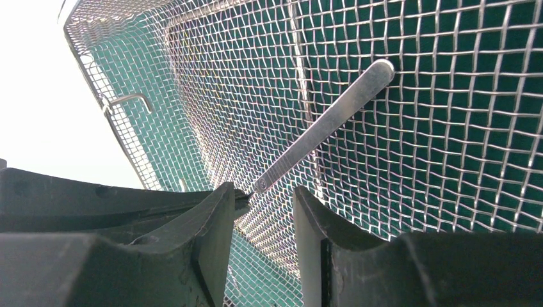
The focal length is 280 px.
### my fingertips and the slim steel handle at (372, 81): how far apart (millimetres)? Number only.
79

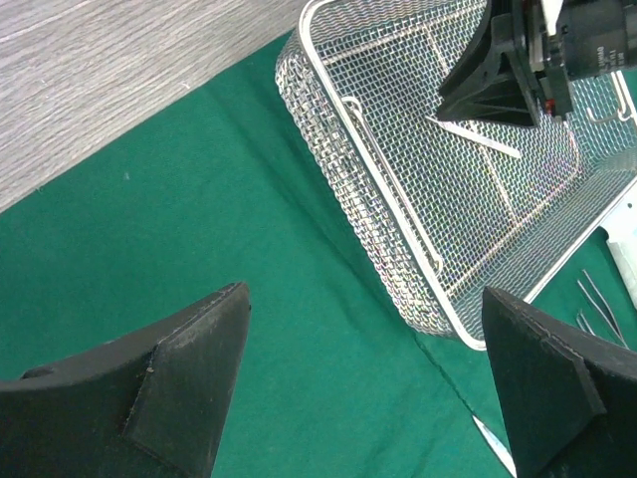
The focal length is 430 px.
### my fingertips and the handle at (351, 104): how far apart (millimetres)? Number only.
150

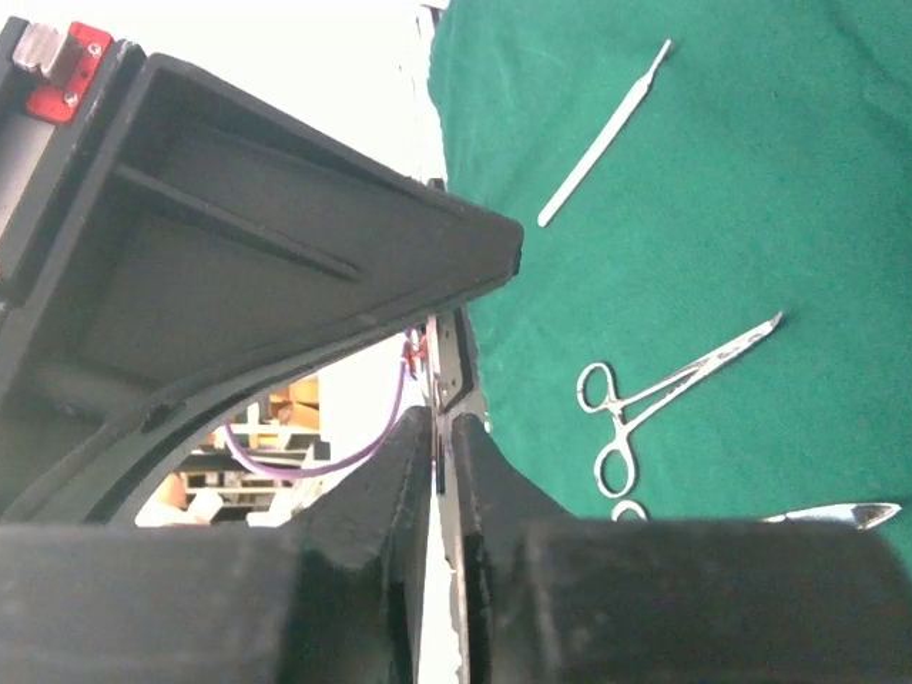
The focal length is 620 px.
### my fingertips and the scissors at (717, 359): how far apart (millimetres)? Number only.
130

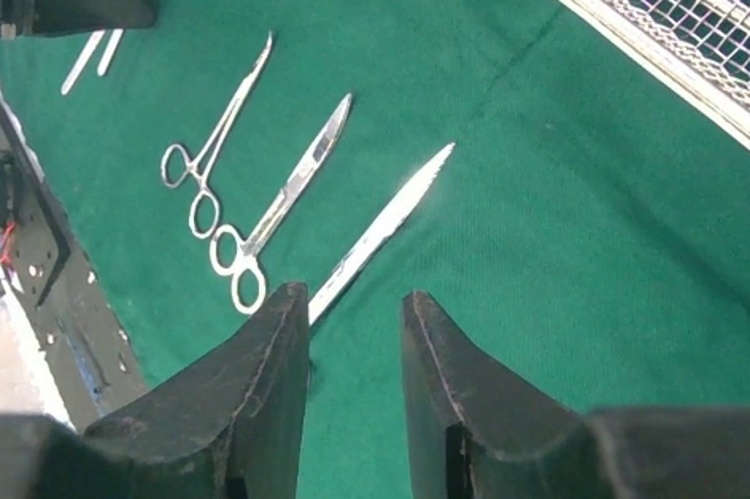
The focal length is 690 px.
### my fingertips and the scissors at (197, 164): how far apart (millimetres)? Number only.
271

